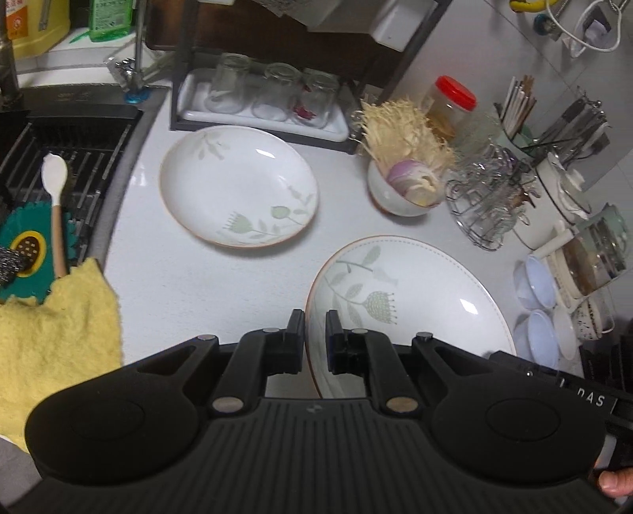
[request] What's the distance to the small bowl at column 391, row 199 from the camera position? (Unit: inches) Answer in a sentence.
[reply] The distance between the lens and the small bowl at column 391, row 199 is 14.6 inches.
[request] how about the spot at pixel column 440, row 42, is it farther than 37 inches from the camera
Write 1 for yes and 0 for no.
[reply] 0
[request] What's the camera's distance to the red-lidded jar at column 451, row 103? (Unit: inches) Answer in a sentence.
[reply] The range from the camera to the red-lidded jar at column 451, row 103 is 18.1 inches.
[request] Tell me the distance from the viewpoint to the black rack at column 79, row 158. (Unit: inches) Answer in a sentence.
[reply] The camera depth at the black rack at column 79, row 158 is 14.2 inches.
